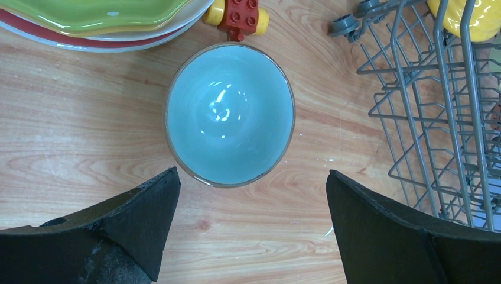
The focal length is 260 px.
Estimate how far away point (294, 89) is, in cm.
31.4
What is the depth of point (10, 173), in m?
0.193
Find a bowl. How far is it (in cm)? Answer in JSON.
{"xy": [230, 109], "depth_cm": 24.2}
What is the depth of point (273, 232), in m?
0.331
